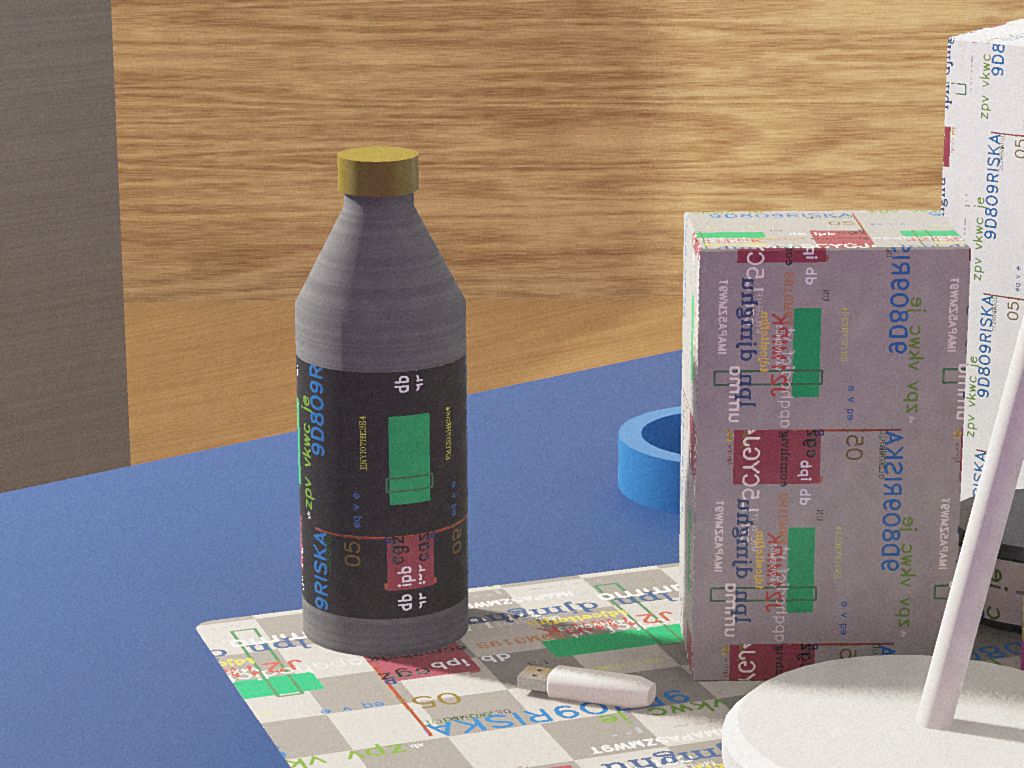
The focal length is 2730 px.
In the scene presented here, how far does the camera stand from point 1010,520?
107.3cm

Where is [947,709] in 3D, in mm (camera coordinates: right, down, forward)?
(146, 109, 914)

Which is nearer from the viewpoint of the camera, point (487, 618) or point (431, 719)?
point (431, 719)

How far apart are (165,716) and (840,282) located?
0.936 ft

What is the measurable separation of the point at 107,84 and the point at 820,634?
4.739ft

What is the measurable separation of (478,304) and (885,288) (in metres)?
3.504

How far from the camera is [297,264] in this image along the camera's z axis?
4.481m

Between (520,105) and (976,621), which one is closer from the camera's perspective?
(976,621)

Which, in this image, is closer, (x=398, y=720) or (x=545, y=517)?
(x=398, y=720)

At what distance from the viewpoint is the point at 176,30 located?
14.340 feet

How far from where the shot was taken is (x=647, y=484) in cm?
120.1

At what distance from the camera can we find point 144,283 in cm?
448.1

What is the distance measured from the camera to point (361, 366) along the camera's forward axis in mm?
1000

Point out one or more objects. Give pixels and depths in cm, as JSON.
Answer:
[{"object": "bottle", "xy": [382, 423], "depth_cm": 100.6}]

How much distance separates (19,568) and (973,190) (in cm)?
42.3

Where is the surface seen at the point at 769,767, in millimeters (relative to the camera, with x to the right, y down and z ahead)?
(84, 125, 889)

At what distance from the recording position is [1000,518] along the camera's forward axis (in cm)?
90.0

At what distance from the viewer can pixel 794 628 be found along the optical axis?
100.0 cm
